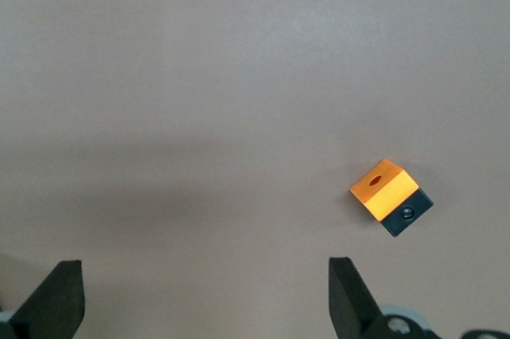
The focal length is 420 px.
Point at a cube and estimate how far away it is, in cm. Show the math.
Location: (390, 194)
Edges: (369, 172), (414, 220)
Span in the image = √((414 − 369)² + (220 − 172)²) = 66 px
Actual span ≈ 9.0 cm
Depth = focal length × actual span / span in the image = 420 × 9.0 / 66 = 57.3 cm
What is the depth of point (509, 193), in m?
0.636
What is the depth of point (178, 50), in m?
0.619
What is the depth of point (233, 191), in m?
0.639
